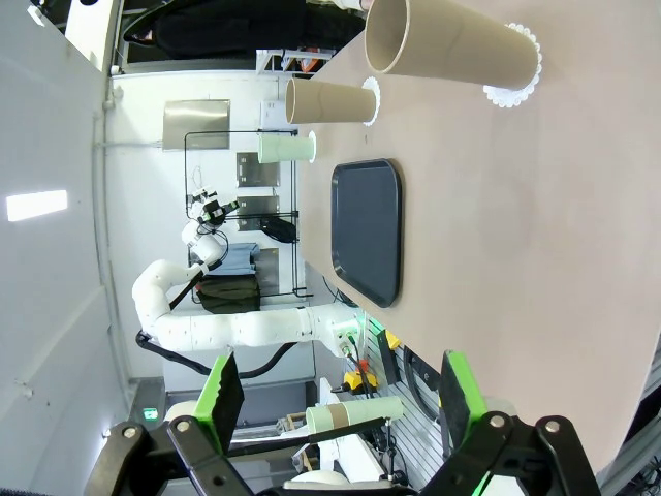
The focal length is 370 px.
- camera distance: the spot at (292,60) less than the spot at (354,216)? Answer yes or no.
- no
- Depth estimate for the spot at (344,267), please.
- ~875mm
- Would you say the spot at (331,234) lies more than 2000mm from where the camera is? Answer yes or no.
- no
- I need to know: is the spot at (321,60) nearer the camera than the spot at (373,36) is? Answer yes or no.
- no
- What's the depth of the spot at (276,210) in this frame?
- ~4494mm
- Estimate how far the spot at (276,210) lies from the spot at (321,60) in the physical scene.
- ~1924mm
